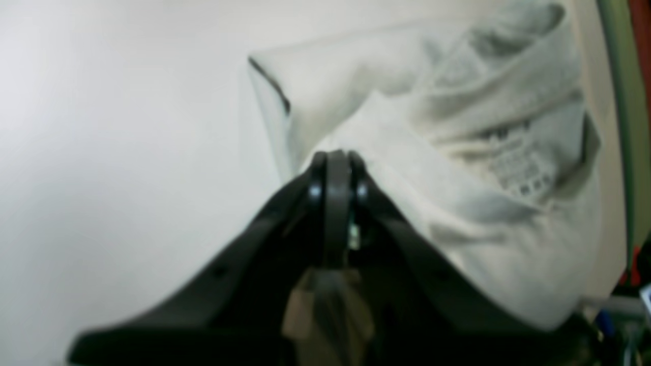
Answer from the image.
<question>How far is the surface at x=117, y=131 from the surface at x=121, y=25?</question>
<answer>4.2 centimetres</answer>
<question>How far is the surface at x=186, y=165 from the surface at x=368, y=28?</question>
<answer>13.1 centimetres</answer>
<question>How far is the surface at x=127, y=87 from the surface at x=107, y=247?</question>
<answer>6.2 centimetres</answer>
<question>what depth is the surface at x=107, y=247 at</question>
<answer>10.2 centimetres</answer>
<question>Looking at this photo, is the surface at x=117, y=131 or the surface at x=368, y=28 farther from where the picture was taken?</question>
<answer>the surface at x=368, y=28</answer>
